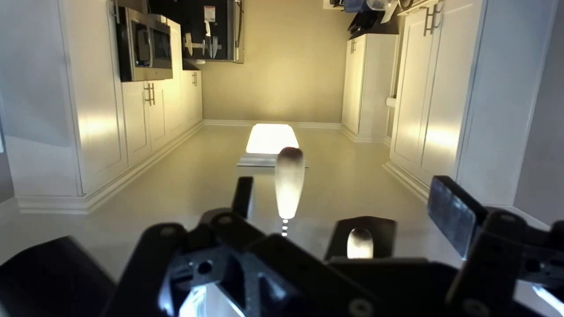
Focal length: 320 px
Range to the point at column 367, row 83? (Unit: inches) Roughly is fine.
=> It's roughly 130 inches from the lens.
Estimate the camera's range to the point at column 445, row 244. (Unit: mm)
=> About 1396 millimetres.
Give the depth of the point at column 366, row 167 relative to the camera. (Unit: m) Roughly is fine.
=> Approximately 2.47 metres.
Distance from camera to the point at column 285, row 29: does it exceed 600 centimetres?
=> no
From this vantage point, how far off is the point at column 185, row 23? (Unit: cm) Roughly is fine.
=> About 304 centimetres.
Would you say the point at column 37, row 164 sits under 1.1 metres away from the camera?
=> no
